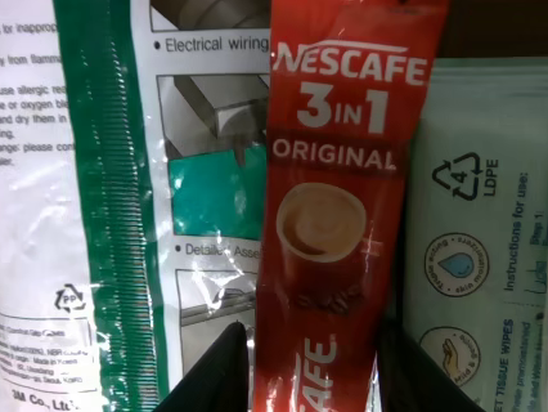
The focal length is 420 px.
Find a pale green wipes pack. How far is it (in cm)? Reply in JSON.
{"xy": [492, 116], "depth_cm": 8.2}
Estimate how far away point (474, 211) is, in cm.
8.2
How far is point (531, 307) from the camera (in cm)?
8.0
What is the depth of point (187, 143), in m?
0.096
